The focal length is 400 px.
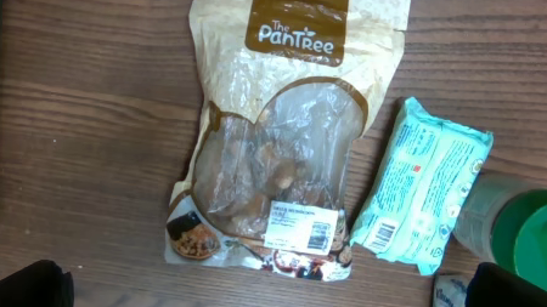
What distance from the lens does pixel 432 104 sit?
0.320 metres

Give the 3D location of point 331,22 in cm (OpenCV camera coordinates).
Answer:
(4.1, -9.4, 28.4)

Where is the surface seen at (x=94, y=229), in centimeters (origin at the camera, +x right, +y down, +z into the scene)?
(-14.5, 6.2, 31.4)

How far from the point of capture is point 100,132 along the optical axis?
0.303 m

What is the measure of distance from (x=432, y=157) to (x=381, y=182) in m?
0.042

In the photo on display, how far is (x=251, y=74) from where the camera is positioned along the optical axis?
27.3 centimetres

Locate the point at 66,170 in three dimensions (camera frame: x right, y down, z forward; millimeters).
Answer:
(-164, 14, 306)

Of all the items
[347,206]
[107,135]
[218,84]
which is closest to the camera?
[218,84]

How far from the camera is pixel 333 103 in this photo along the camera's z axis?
28.4 cm

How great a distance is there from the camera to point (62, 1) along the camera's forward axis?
0.945ft

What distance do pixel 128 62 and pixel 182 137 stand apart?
7.1 cm

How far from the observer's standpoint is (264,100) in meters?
0.278

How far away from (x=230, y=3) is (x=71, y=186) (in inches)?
7.45

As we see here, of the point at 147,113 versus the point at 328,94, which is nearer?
the point at 328,94

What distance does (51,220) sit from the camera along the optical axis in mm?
310

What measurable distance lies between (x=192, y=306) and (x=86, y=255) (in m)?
0.097

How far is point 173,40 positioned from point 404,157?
0.641ft

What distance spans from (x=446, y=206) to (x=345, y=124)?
0.103 meters

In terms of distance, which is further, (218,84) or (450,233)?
(450,233)

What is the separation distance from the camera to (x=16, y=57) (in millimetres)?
291

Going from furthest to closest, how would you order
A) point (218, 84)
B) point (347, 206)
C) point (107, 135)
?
point (347, 206) → point (107, 135) → point (218, 84)

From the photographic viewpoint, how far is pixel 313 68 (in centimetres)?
27.8
